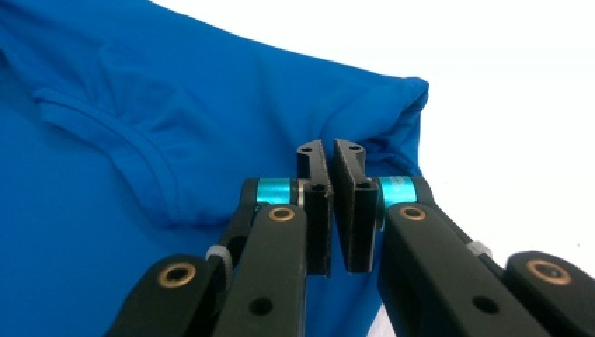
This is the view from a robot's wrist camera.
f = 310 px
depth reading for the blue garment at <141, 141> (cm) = 17
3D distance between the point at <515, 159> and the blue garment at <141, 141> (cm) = 20
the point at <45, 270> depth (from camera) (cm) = 15
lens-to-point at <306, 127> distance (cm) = 17
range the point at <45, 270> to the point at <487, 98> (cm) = 26
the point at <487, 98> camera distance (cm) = 18
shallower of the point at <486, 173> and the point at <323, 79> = point at <486, 173>
